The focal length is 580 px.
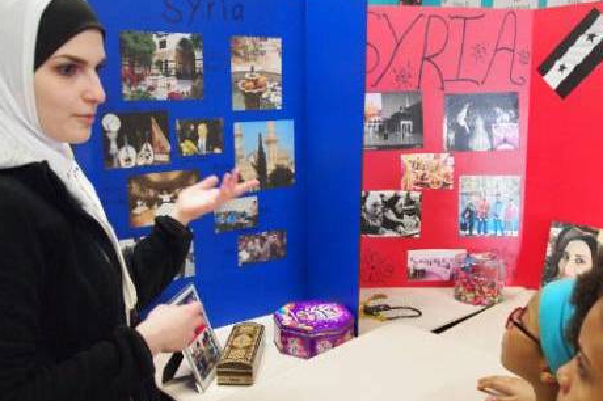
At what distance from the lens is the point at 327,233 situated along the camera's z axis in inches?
67.7

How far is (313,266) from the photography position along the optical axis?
1801 mm

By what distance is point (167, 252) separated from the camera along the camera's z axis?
1.19 metres

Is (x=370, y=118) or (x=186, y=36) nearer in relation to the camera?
(x=186, y=36)

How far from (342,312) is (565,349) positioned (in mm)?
790

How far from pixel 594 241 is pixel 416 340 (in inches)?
29.4

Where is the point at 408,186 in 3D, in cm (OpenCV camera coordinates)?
(37, -5, 199)

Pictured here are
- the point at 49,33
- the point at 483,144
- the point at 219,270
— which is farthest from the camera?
the point at 483,144

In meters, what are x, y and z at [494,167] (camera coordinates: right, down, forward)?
(0.67, -0.12, 2.00)

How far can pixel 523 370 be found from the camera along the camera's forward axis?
990mm

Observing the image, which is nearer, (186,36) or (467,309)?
(186,36)

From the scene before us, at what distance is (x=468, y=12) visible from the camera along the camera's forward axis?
1.93m

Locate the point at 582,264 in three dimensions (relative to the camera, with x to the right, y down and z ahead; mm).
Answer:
(914, 207, 1858)

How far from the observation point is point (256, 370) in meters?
1.43

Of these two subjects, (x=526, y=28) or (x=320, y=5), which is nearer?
(x=320, y=5)

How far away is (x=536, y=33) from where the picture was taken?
6.33 ft

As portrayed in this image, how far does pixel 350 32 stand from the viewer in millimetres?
1516

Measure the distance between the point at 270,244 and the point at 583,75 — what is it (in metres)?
1.14

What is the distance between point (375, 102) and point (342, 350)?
0.85 m

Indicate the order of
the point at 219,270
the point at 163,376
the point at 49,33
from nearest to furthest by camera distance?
the point at 49,33
the point at 163,376
the point at 219,270

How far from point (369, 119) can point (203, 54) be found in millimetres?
630

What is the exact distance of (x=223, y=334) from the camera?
1.66 m

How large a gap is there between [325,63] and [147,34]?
0.48 metres
